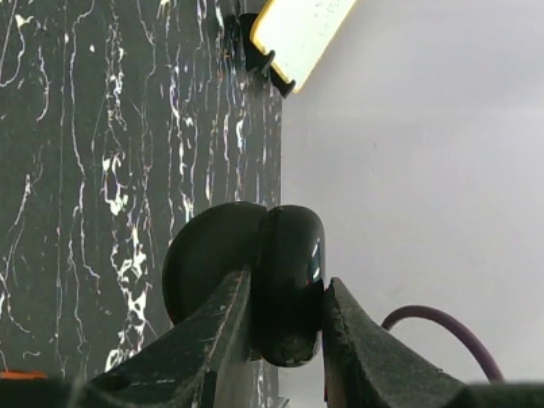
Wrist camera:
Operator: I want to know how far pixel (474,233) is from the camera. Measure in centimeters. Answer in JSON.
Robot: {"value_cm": 84}
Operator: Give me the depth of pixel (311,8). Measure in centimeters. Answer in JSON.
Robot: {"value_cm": 71}
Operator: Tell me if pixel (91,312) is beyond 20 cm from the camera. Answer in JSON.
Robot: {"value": true}
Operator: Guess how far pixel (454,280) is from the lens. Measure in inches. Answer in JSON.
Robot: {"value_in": 33}
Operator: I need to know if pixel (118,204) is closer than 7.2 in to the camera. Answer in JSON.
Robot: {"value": false}
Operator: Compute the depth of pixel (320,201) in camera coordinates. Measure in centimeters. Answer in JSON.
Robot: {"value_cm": 90}
